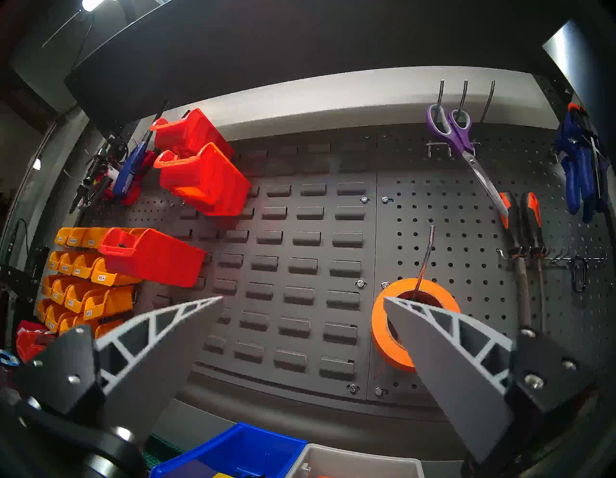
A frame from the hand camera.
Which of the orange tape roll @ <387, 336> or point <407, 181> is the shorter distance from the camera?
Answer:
orange tape roll @ <387, 336>
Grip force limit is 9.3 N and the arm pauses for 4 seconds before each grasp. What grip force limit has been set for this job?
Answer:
9.3 N
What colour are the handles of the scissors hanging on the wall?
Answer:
The scissors have purple handles.
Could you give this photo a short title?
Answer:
Gripper facing a workshop tool wall
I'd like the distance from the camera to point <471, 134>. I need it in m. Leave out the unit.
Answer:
0.411
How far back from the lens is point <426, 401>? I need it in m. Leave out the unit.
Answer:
0.282
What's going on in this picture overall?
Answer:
A two-fingered gripper is pointed at a dark pegboard and louvred panel in a workshop. Hand tools and an orange ring hang on the right, while red and orange bins are mounted on the left. More open bins sit below the panel.
